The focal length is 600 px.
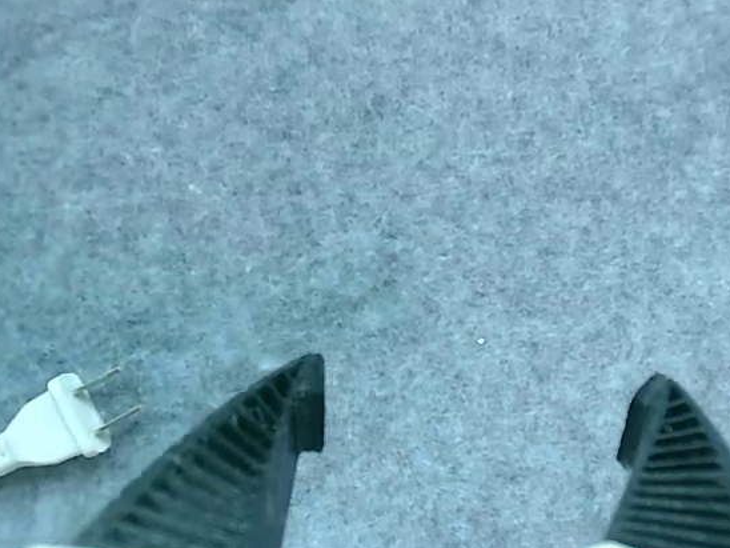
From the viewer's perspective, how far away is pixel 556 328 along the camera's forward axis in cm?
18.6

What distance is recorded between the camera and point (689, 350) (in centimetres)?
19.0

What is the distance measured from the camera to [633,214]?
7.53 inches

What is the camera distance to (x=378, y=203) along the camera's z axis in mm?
185

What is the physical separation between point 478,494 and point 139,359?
0.355 ft

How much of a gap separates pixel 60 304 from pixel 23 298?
11 mm

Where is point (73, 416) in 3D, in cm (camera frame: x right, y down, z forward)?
(-7.9, 3.9, 16.5)

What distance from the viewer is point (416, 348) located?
18.3cm

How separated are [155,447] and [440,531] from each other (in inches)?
3.42

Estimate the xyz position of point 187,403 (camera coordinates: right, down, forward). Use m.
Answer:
(-0.052, 0.038, 0.177)

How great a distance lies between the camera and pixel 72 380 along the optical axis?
0.562ft

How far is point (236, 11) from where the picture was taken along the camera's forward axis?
0.19m

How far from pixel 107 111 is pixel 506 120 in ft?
0.40

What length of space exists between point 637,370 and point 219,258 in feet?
0.44

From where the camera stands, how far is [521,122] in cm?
19.1

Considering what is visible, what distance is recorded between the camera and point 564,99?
0.631 feet

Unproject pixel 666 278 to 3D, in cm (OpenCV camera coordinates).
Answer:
(9.6, 0.1, 19.1)
